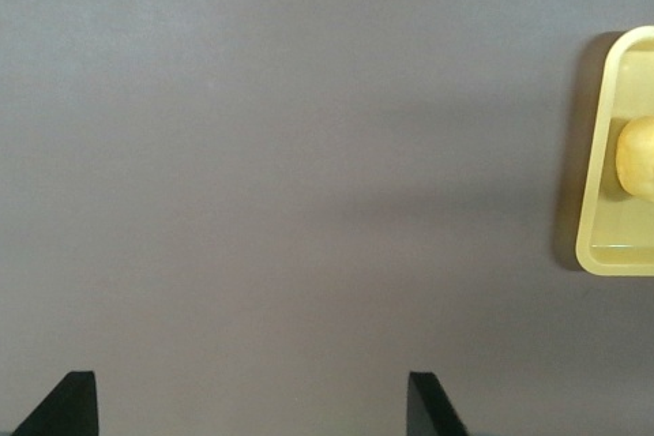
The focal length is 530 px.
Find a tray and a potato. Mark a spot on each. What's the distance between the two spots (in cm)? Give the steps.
Tray: pixel (605, 147), depth ≈ 55.7 cm
Potato: pixel (650, 158), depth ≈ 51.7 cm
Difference across the image ≈ 2.5 cm
Depth difference = 55.7 − 51.7 = 4.0 cm
Total distance = √(difference across the image² + depth difference²) = √(2.5² + 4.0²) = 4.7 cm
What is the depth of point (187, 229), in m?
0.60
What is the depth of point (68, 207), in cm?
59.8
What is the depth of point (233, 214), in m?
0.59
